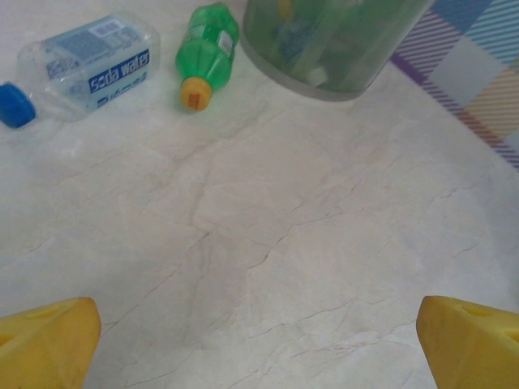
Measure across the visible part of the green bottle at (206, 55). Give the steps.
Actual span ≈ 5.6 cm
Edge pixels: (179, 50), (232, 61)
Span in pixels = √((232 − 179)² + (61 − 50)²) = 54 px
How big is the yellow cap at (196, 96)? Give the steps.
Actual span ≈ 3.2 cm
Edge pixels: (196, 77), (196, 110)
Span in pixels = 110 − 77 = 33 px
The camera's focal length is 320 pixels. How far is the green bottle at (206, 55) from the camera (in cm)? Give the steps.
Distance = focal length × actual span ÷ span in pixels = 320 × 5.6 ÷ 54 = 33.2 cm
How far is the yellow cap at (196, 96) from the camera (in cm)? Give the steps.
Distance = focal length × actual span ÷ span in pixels = 320 × 3.2 ÷ 33 = 31.0 cm
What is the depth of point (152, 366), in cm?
20.7
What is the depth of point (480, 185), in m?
0.434
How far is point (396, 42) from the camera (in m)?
0.390
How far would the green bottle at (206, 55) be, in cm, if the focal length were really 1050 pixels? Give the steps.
Distance = focal length × actual span ÷ span in pixels = 1050 × 5.6 ÷ 54 = 108.9 cm
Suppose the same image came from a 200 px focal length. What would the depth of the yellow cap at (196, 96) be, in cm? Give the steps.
Distance = focal length × actual span ÷ span in pixels = 200 × 3.2 ÷ 33 = 19.4 cm
